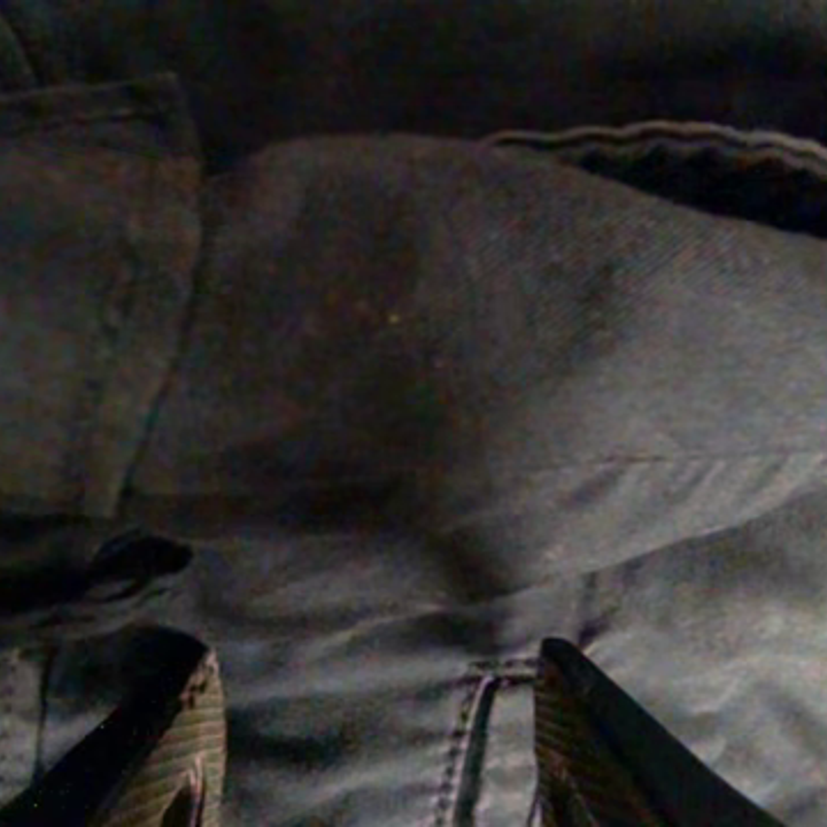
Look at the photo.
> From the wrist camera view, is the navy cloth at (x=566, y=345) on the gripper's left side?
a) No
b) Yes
a) No
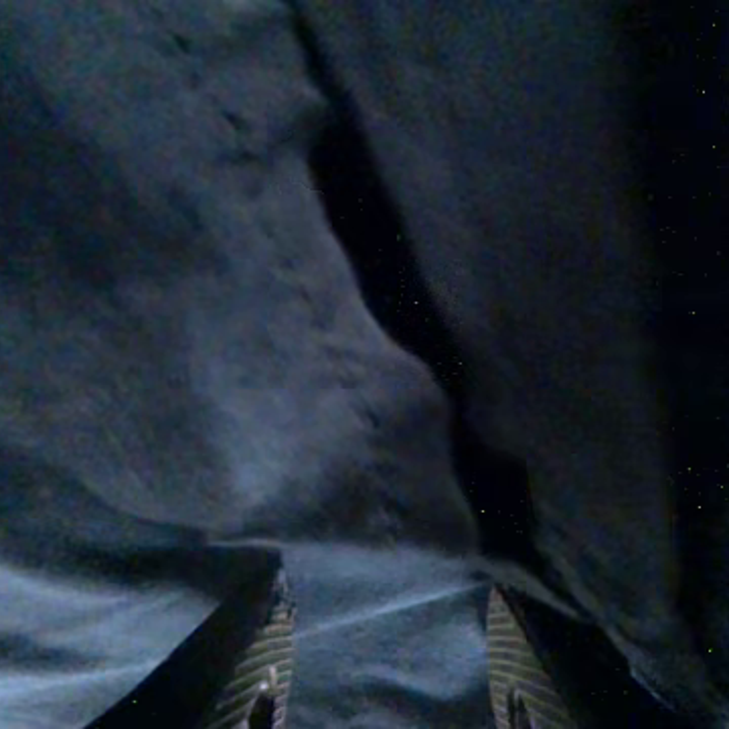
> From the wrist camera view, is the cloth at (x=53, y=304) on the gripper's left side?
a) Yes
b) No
a) Yes
